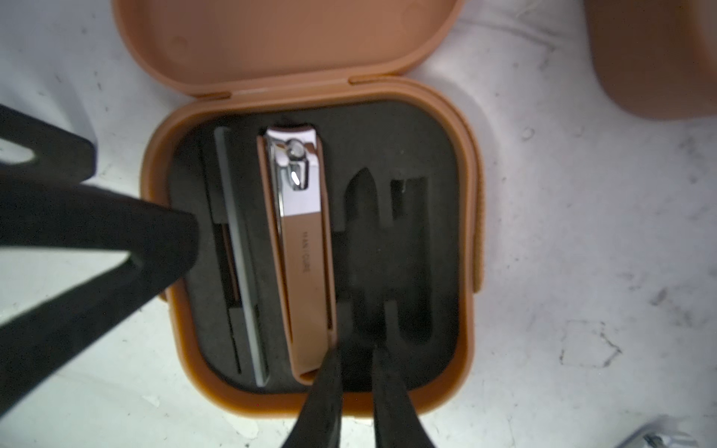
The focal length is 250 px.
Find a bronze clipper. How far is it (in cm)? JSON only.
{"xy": [307, 252], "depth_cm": 8.3}
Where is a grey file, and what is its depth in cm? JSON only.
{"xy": [239, 252], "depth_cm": 8.8}
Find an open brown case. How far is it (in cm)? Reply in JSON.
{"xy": [272, 404], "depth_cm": 9.8}
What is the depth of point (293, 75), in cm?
7.5
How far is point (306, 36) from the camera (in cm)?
8.0
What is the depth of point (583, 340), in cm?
10.0
